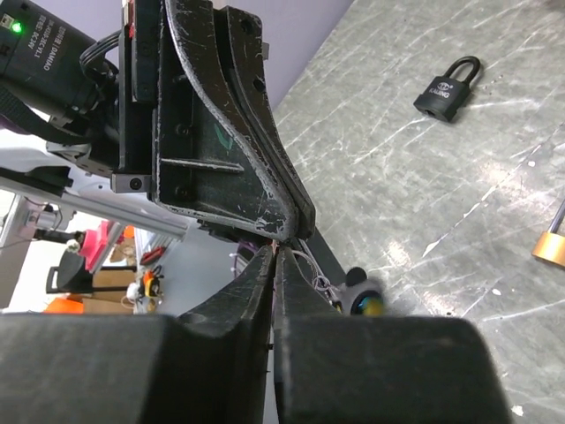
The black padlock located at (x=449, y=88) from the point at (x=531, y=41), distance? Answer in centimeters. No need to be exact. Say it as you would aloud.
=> ten centimetres
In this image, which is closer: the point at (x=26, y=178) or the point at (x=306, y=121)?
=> the point at (x=26, y=178)
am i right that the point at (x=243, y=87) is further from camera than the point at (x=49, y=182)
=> no
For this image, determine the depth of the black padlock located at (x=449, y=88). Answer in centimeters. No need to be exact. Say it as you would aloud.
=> forty-five centimetres
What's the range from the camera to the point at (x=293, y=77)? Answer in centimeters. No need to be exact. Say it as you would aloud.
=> eighty centimetres
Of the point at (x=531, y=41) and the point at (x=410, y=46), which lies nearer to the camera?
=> the point at (x=531, y=41)
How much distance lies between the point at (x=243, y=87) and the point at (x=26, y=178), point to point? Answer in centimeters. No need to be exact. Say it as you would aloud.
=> forty-three centimetres
